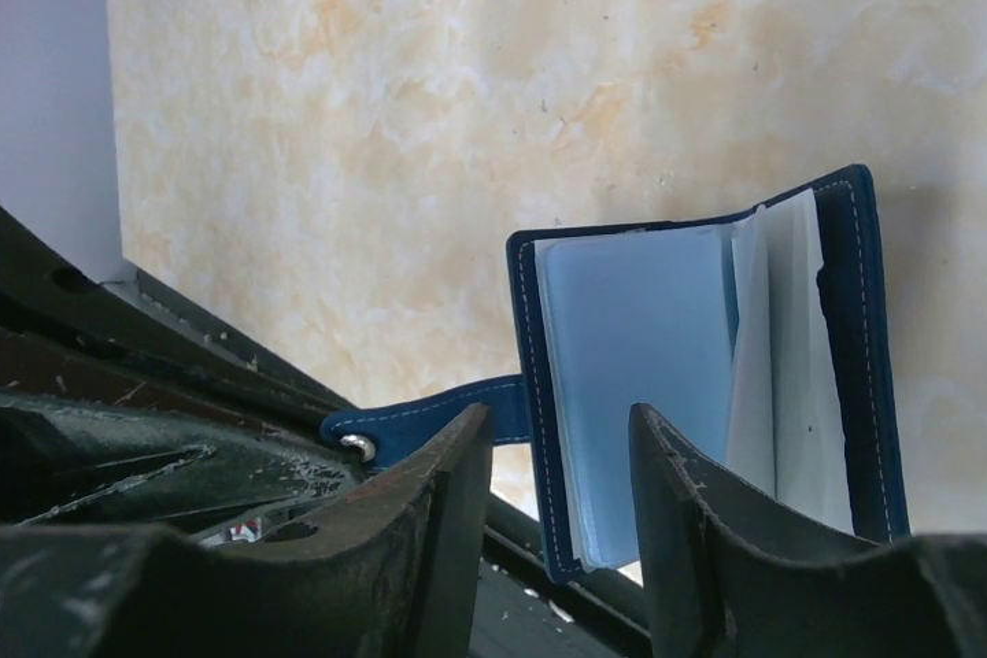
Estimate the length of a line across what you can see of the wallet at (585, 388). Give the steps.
Real size ≈ 14.1 cm
Opposite edges: (325, 421), (888, 351)
Size in the image = √((888 - 325)² + (421 - 351)²) = 567 px
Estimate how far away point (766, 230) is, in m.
0.166
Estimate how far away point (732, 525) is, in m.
0.076
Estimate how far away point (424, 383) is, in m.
0.308
